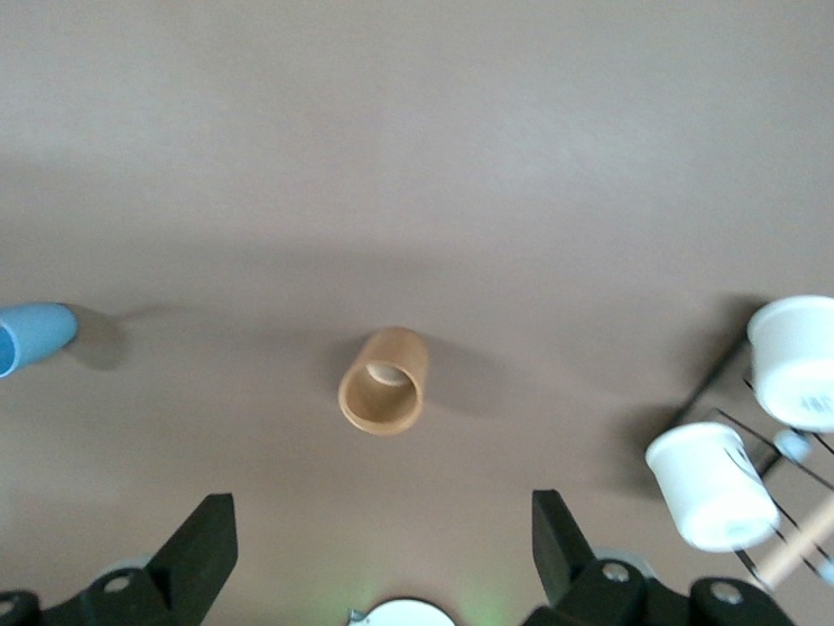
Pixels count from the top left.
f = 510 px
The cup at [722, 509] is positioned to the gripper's right.
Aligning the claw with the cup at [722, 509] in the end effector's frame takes 11.1 inches right and 5.7 inches down.
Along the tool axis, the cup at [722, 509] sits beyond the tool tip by 10.3 inches.
